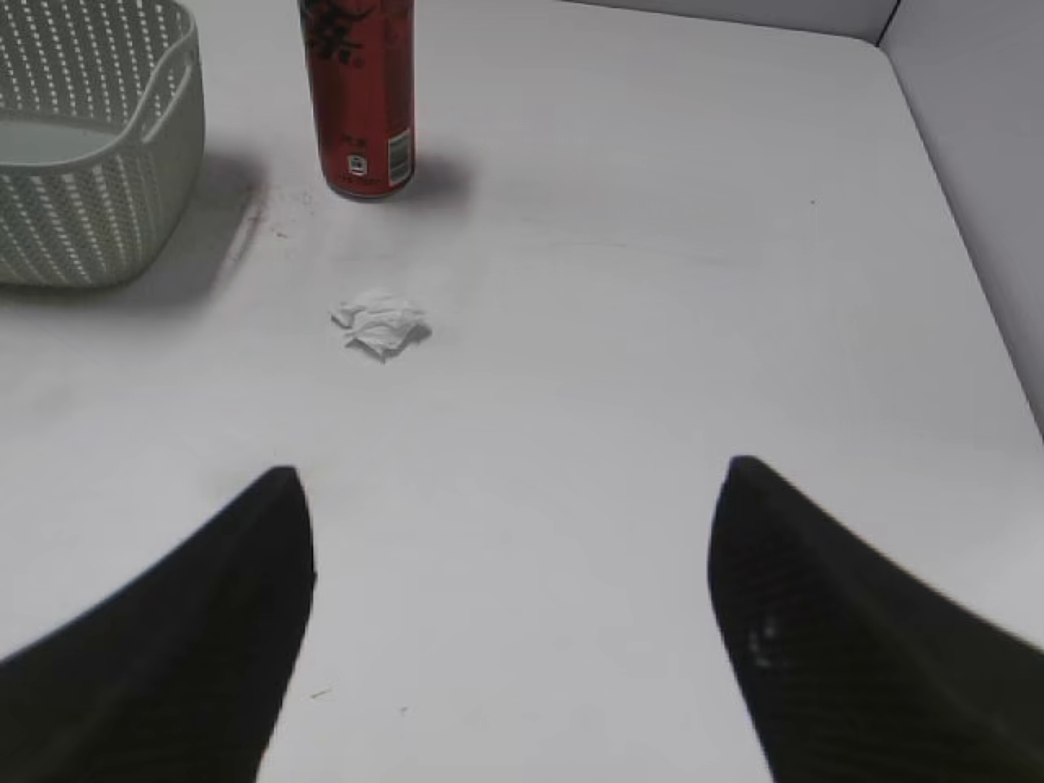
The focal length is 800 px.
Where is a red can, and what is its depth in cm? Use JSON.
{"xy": [356, 39], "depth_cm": 38.9}
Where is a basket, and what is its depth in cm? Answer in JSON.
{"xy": [100, 74], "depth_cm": 45.0}
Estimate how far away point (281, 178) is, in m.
0.467
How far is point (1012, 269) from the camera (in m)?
0.454
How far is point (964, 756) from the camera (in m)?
0.060
